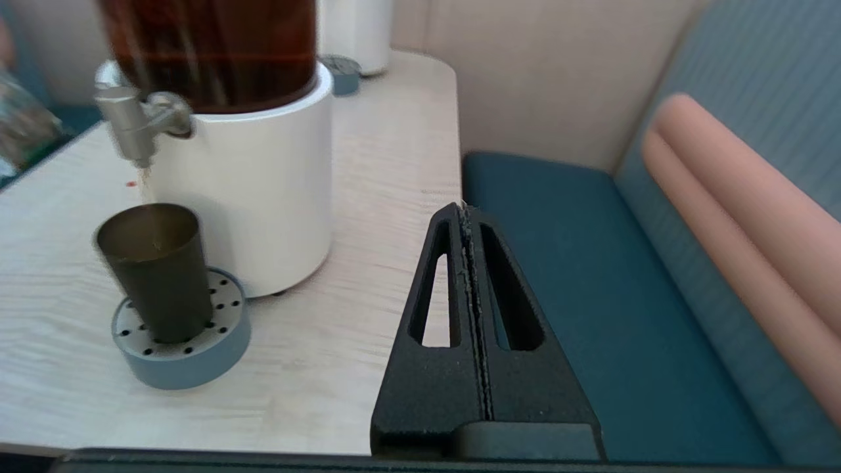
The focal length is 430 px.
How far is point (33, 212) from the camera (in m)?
0.572
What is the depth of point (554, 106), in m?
1.410
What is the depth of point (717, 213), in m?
1.005
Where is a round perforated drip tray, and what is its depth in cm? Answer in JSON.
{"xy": [171, 365], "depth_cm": 38.6}
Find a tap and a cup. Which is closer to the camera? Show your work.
Tap: pixel (138, 119), depth ≈ 30.6 cm
Cup: pixel (147, 237), depth ≈ 37.2 cm
Comparison: 30.6 < 37.2
Closer: tap
